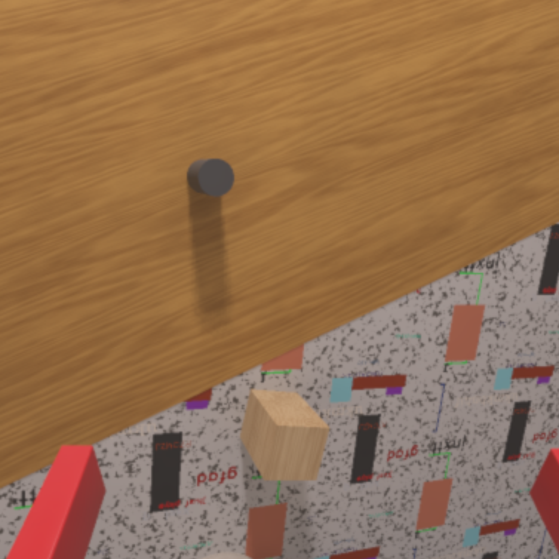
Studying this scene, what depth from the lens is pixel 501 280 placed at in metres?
0.460

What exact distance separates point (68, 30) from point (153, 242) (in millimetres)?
136

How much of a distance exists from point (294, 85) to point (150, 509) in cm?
33.8

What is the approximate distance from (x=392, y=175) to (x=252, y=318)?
15.7 cm

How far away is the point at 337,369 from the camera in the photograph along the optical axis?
0.417m

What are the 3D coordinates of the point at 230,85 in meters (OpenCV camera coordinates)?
(-0.033, -0.131, 0.338)

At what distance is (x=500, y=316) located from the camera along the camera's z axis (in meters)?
0.469

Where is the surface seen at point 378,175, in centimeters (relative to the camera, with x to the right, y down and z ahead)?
(7.8, -8.1, 39.2)

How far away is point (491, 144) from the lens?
423mm

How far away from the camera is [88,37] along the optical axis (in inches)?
11.89

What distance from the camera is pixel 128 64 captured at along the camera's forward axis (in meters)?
0.313

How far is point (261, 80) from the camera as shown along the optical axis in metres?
0.344

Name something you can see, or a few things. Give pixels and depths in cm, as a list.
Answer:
- cylinder (211, 177): 30.7 cm
- block (283, 436): 34.0 cm

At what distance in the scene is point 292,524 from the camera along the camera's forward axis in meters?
0.434
